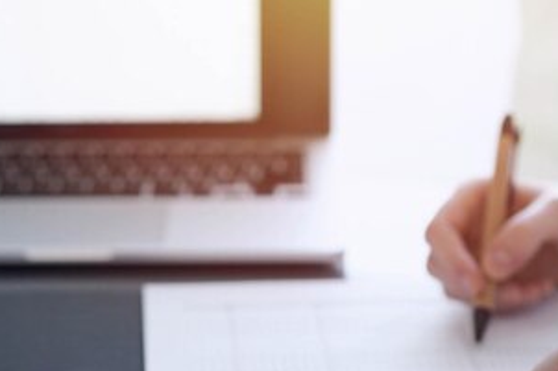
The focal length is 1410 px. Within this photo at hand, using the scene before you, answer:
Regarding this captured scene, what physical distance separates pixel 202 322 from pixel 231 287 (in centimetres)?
7

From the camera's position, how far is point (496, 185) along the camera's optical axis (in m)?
1.03

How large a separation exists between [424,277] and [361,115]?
72cm

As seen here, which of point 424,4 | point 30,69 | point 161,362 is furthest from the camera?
point 424,4

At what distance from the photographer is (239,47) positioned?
3.96ft

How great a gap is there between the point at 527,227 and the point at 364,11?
2.59 ft

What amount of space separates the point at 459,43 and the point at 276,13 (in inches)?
24.5

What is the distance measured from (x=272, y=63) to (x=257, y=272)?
0.65 ft

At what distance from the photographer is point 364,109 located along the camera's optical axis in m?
1.80

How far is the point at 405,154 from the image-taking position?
1.80 metres

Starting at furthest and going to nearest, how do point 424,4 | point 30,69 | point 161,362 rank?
point 424,4
point 30,69
point 161,362

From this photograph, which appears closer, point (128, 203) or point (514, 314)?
point (514, 314)

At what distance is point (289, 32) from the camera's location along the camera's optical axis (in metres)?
1.20

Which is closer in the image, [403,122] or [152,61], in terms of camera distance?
[152,61]

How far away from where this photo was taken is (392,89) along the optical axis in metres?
1.78

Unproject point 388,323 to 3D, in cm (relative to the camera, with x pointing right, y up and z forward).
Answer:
(8, -10, 100)

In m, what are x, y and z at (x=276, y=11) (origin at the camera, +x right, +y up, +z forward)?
(0.00, 0.15, 1.20)

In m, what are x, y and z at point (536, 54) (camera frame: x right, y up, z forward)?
(0.44, 0.22, 2.44)

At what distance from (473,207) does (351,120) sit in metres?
0.73

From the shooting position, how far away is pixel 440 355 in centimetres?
94

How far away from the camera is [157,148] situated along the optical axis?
4.01 ft

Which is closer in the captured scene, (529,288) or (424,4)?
(529,288)

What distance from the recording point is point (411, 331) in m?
0.98
